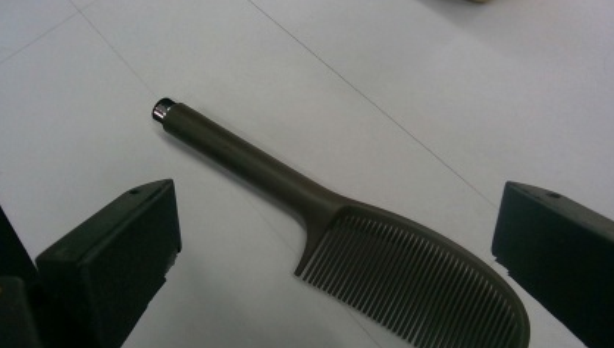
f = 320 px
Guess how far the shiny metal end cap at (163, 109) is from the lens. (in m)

About 0.17 metres.

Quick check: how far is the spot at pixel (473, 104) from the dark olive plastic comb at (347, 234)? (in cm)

About 11 centimetres.

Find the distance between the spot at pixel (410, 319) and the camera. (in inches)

About 6 inches.

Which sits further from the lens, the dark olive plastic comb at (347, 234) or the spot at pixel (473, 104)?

The spot at pixel (473, 104).

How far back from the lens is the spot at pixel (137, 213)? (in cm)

About 7 centimetres.

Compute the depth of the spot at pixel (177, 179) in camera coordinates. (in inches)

About 7 inches.

